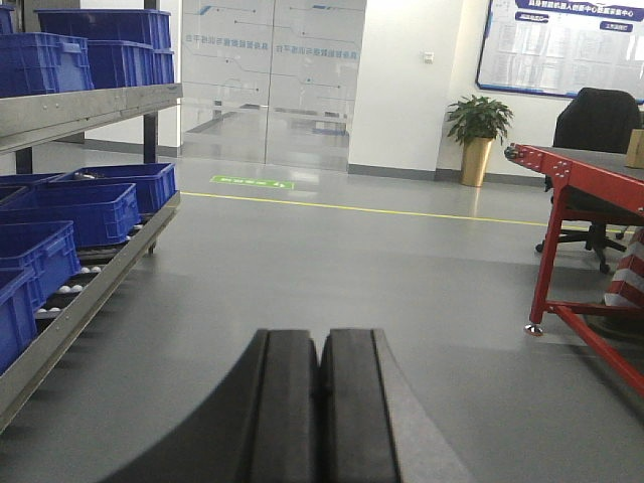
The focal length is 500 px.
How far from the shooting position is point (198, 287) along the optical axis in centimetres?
226.7

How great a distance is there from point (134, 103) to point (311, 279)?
1206mm

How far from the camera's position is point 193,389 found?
155.7 centimetres

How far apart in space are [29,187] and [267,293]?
1099 millimetres

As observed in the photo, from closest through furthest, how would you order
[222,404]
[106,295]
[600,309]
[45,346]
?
[222,404]
[45,346]
[106,295]
[600,309]

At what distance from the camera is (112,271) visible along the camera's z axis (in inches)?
61.98

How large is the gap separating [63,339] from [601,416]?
1.652 m

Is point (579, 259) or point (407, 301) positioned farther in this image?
point (579, 259)

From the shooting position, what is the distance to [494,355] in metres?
1.942

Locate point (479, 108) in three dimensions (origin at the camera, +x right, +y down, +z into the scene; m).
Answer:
(1.636, -1.113, 4.926)

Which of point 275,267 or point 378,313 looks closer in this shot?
point 378,313

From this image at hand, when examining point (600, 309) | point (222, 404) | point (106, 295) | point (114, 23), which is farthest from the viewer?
point (600, 309)

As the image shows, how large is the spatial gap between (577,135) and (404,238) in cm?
133.8

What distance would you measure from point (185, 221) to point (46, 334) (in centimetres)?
206.7

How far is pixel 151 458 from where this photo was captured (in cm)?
7.4

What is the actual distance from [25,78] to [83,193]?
88.5 centimetres

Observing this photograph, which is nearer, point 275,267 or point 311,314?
point 311,314

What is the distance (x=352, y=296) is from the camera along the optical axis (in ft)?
7.662

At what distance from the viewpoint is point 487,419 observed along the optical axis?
5.153ft

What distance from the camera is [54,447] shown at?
128.2 centimetres

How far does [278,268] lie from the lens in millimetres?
2584

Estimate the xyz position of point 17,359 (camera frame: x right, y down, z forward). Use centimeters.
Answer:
(-61.6, 28.9, 102.8)

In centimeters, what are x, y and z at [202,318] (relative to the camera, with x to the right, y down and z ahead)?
(-45.1, 39.7, 199.9)
